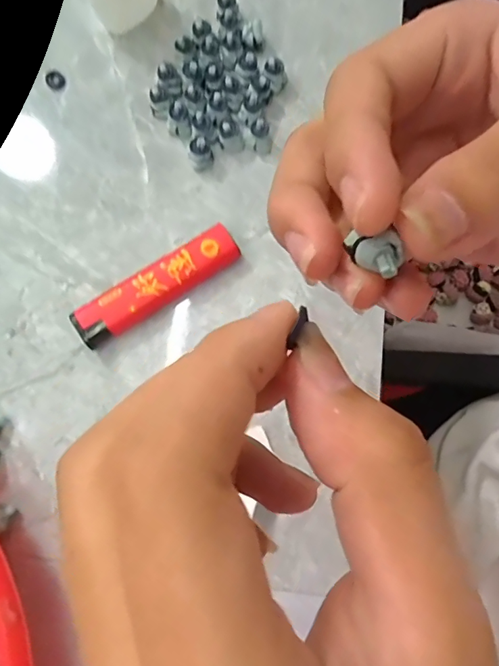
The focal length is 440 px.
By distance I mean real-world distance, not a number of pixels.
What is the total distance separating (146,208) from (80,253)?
3.7 centimetres

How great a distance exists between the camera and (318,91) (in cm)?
22.5

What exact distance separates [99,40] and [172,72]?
50 mm

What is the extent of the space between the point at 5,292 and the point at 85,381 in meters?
0.057

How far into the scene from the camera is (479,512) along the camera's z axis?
0.928 feet

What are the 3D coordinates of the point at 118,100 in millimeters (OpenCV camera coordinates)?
(-65, -116, 222)

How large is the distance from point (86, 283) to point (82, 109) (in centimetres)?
8.9

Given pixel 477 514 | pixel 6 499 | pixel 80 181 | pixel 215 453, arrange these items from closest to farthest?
pixel 215 453 → pixel 6 499 → pixel 80 181 → pixel 477 514

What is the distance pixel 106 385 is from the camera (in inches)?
7.66

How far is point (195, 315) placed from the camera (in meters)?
0.200

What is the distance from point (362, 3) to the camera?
233 mm

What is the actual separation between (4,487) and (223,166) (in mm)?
174

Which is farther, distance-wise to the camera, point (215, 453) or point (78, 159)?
point (78, 159)

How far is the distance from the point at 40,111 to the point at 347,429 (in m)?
0.227

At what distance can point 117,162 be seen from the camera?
0.708 feet

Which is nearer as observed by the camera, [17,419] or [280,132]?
[17,419]

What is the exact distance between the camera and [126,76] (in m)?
0.225

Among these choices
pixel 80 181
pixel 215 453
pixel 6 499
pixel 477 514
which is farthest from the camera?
pixel 477 514

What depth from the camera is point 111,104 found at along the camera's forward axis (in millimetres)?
222

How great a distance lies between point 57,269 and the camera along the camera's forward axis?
0.206 metres

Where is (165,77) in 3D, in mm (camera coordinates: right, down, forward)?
(-40, -123, 214)

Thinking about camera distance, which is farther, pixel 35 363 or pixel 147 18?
pixel 147 18
